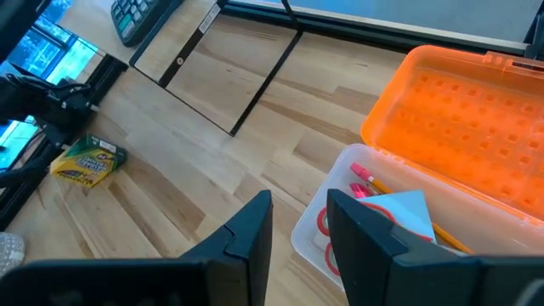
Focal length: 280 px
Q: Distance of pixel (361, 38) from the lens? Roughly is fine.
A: 38 cm.
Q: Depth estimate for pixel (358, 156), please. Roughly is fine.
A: 32 cm.
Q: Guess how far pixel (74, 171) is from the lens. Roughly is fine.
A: 48 cm.
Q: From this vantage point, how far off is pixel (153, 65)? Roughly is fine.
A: 31 cm.
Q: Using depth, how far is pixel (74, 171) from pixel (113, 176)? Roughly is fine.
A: 6 cm.
